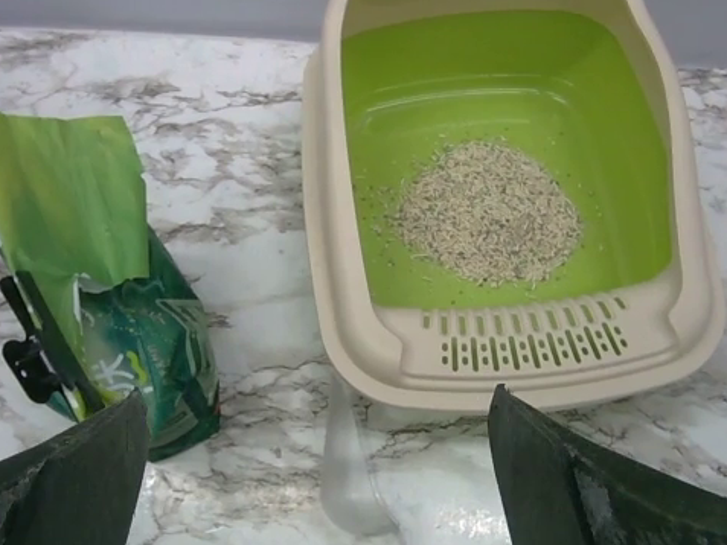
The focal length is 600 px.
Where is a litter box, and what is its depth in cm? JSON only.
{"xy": [544, 60], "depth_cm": 55.2}
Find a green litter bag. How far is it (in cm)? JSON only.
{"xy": [115, 323], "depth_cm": 38.3}
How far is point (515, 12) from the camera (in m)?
0.51
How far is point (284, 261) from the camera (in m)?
0.54
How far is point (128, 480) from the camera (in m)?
0.14
